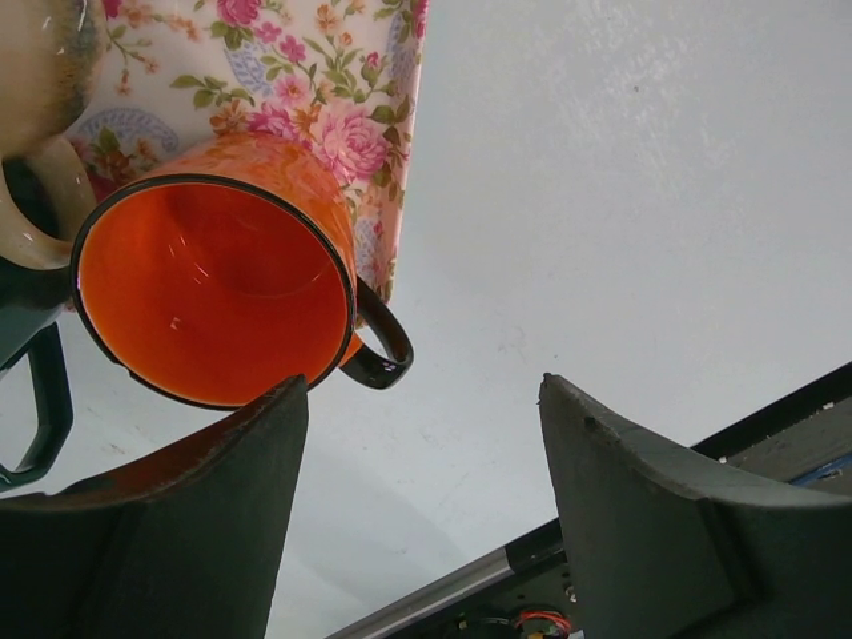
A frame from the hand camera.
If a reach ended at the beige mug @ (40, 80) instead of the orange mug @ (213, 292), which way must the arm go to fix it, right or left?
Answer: right
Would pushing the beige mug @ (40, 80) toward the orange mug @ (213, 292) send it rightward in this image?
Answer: yes
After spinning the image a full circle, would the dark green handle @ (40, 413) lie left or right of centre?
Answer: left
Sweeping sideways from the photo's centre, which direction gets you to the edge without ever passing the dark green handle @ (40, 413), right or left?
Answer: right
